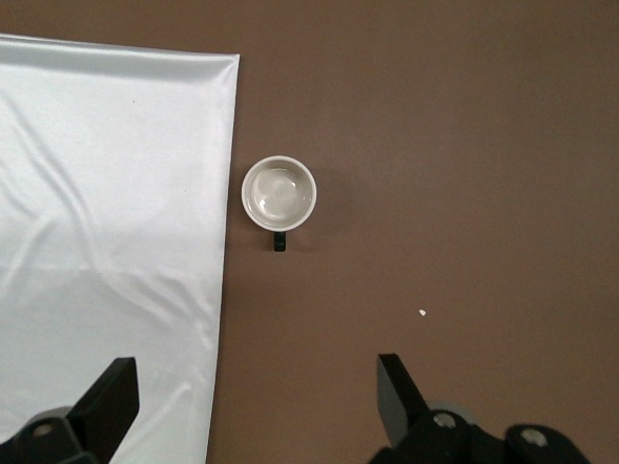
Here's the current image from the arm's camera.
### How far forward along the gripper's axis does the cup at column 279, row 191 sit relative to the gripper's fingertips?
439 mm

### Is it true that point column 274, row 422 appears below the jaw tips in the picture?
yes

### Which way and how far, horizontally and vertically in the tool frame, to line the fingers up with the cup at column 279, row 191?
right: 6 mm, up: 42 mm

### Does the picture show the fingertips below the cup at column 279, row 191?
yes

